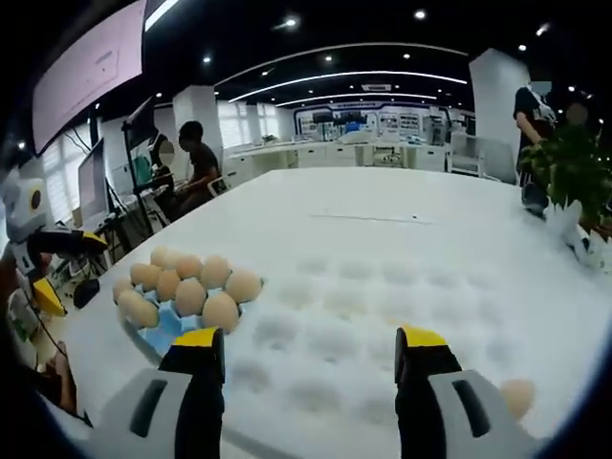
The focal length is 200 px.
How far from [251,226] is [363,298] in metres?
0.33

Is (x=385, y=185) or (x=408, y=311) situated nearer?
(x=408, y=311)

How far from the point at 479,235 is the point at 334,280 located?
1.077 feet

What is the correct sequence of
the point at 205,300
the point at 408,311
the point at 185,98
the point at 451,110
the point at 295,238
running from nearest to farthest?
the point at 408,311, the point at 205,300, the point at 295,238, the point at 185,98, the point at 451,110

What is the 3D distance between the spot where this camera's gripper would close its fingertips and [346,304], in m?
0.07

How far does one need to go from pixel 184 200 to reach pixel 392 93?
6.42 m

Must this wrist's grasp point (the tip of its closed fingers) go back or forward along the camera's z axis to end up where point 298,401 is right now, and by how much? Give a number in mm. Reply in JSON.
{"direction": "back", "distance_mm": 18}

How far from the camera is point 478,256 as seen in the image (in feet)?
0.81

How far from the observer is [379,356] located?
13.6 centimetres

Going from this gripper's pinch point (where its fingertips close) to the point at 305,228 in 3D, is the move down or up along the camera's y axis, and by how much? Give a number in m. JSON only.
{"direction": "up", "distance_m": 0.072}

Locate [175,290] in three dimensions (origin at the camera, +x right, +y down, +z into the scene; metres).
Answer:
(-0.164, 0.066, 0.202)

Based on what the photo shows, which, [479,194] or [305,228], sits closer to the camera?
[305,228]

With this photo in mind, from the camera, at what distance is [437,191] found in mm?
542

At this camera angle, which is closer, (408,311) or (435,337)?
(435,337)

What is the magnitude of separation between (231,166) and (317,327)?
3.47 m

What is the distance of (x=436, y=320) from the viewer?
0.515ft

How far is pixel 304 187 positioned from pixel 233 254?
40.8cm

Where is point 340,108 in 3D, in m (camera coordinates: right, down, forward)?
(1.020, -4.141, 5.535)

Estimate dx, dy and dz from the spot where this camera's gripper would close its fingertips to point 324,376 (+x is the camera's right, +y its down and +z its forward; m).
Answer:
(0.000, 0.051, -0.001)

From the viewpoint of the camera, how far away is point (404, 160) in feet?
7.95

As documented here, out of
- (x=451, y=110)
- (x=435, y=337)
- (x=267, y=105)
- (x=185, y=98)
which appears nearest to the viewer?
(x=435, y=337)

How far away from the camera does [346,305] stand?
0.19 metres

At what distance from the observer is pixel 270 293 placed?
209 mm

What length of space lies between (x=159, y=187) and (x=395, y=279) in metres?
2.22

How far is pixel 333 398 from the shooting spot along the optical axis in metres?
0.11

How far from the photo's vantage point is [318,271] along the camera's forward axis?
0.785 feet

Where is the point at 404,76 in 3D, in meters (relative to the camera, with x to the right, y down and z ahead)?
(2.623, -4.426, 3.817)
